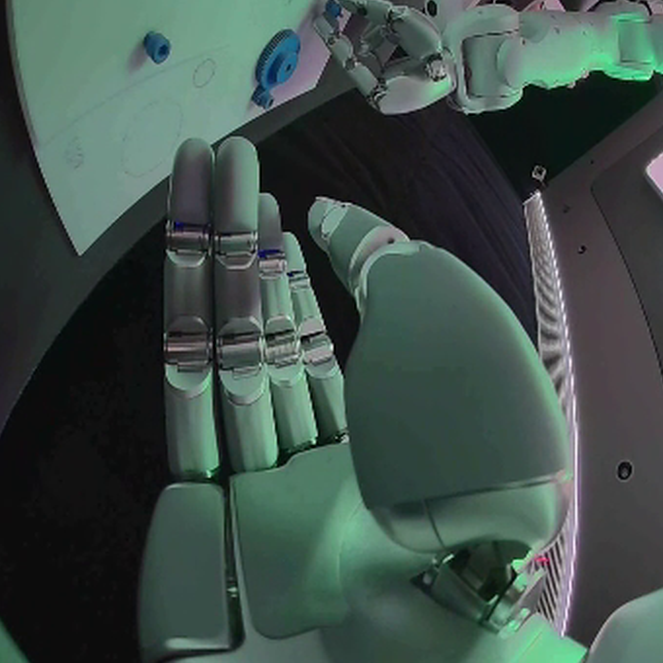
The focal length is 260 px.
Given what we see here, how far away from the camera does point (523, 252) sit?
201.3cm

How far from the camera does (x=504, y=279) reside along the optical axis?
5.143 feet

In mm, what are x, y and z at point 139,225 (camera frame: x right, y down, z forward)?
(-226, -89, 251)

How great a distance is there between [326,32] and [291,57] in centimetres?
4.9

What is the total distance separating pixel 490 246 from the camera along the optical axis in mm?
1528

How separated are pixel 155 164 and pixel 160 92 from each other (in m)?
0.064

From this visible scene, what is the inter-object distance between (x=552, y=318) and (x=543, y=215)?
114.5 cm

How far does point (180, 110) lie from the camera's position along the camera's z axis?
0.174m

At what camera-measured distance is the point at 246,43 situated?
0.177 m

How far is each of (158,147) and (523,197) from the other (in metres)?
3.544

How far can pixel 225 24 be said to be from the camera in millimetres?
140

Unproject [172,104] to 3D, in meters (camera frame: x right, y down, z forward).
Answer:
(-0.137, -0.142, 0.161)

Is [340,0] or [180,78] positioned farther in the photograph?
[340,0]

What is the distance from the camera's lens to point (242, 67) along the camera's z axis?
19.9 cm

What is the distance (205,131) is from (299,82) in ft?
0.593

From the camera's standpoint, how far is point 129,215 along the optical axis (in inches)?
8.96

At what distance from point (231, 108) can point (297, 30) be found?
105 millimetres

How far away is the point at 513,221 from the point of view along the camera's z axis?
6.643 feet

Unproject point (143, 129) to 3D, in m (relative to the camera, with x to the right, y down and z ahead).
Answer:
(-0.153, -0.119, 0.153)
